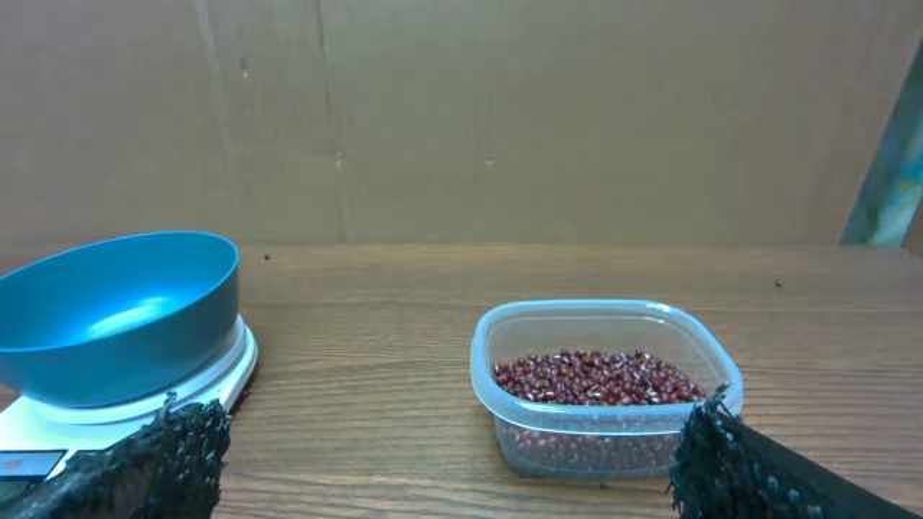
Would a leftward move of the gripper carry it toward the white scale at (46, 431)? True or false? True.
to avoid bumping into the blue bowl at (120, 309), should the gripper go left or right? right
The white scale at (46, 431) won't move. To reach it, does the blue bowl at (120, 309) go up or down in the image? down
